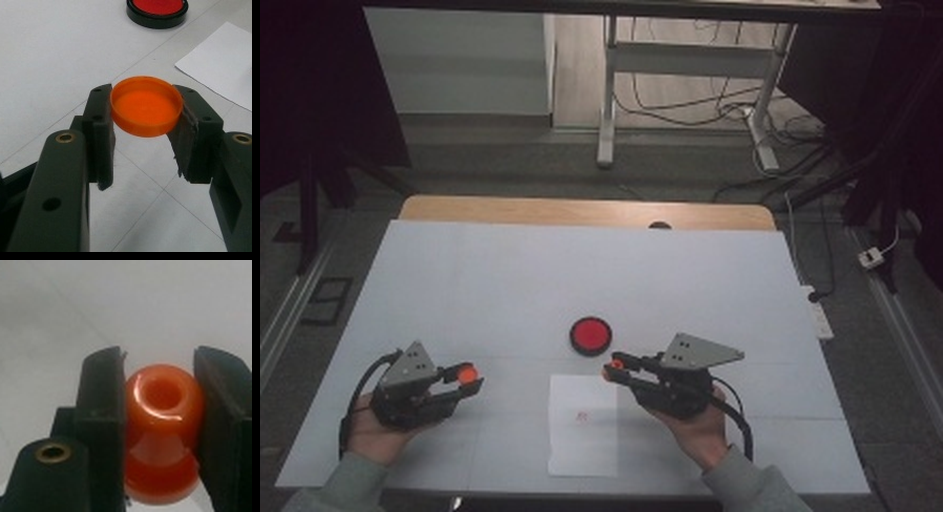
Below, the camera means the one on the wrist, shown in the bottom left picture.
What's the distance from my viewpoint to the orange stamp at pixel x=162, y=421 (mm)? The orange stamp at pixel x=162, y=421 sits about 83 mm away.
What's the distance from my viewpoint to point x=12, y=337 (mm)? Point x=12, y=337 sits about 322 mm away.
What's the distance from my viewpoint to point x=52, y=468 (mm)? Point x=52, y=468 sits about 62 mm away.
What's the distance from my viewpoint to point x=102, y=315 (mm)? Point x=102, y=315 sits about 337 mm away.
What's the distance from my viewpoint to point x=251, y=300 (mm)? Point x=251, y=300 sits about 335 mm away.
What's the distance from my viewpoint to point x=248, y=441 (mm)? Point x=248, y=441 sits about 69 mm away.
